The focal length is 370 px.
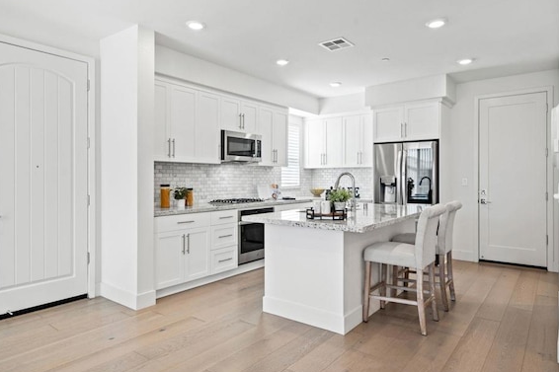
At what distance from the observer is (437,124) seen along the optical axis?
5.26 metres

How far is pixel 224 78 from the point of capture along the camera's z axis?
480 cm

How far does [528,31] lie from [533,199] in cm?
246

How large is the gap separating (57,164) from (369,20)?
10.5 ft

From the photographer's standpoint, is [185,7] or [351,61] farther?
[351,61]

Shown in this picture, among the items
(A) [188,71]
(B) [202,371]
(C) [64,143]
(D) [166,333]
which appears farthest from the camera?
(A) [188,71]

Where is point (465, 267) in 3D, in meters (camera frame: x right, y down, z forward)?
(2.55, 1.12, 5.11)

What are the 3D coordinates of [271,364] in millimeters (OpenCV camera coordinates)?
(-54, 1156, 2419)

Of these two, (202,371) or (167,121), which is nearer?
(202,371)

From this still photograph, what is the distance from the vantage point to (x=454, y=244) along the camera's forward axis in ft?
18.5

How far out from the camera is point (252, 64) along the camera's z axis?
15.4 feet

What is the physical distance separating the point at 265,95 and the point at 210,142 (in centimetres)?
130

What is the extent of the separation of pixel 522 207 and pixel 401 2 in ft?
11.9

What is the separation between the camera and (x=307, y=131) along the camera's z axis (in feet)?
22.6

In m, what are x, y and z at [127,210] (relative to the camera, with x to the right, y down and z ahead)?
(-1.45, 0.24, 3.57)

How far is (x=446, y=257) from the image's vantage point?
12.8 ft

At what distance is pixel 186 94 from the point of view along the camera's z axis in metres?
4.37

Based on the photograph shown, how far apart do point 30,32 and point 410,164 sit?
480cm

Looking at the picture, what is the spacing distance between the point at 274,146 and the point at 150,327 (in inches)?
133

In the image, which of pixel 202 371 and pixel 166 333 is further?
pixel 166 333

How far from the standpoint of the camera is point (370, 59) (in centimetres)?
449

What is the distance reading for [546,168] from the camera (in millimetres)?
4948

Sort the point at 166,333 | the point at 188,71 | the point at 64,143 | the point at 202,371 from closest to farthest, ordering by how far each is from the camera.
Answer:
the point at 202,371, the point at 166,333, the point at 64,143, the point at 188,71
